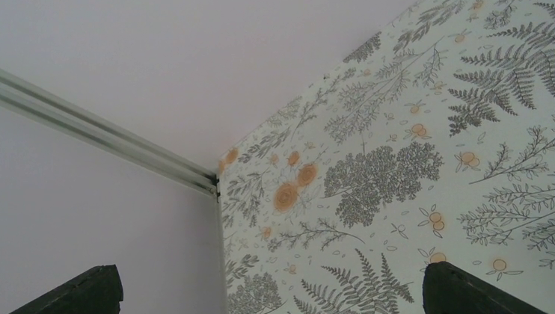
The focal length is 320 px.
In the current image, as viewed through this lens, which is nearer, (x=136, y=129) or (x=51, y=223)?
(x=51, y=223)

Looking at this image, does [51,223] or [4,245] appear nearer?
[4,245]

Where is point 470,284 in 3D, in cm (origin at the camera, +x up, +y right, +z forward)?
(-2.9, 4.4, 7.5)

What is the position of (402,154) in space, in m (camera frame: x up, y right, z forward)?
(0.003, 0.128, 0.338)

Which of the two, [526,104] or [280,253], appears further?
[280,253]

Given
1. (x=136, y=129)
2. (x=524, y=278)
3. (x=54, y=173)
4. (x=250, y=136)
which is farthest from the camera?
(x=250, y=136)

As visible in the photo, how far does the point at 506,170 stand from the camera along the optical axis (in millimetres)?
270

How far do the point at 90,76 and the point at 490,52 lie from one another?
0.46 metres

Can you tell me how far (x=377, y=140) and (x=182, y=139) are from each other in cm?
30.7

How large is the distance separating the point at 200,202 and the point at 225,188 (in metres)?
0.06

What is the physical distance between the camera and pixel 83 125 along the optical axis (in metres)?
0.44

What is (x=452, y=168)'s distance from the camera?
0.30 metres

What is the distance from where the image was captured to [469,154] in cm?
29.5

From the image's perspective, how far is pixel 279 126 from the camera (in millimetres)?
494

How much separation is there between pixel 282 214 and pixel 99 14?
0.32 metres

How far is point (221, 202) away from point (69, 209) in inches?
8.31

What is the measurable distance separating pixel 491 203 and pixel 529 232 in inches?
1.28

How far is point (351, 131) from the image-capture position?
1.301 feet

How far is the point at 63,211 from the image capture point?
0.37m

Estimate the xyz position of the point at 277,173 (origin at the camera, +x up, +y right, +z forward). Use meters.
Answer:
(-0.023, 0.000, 0.452)

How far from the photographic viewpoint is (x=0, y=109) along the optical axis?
14.89 inches

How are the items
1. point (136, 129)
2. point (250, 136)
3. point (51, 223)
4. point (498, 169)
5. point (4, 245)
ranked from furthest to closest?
point (250, 136), point (136, 129), point (51, 223), point (4, 245), point (498, 169)

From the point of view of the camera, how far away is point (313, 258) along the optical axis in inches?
14.02
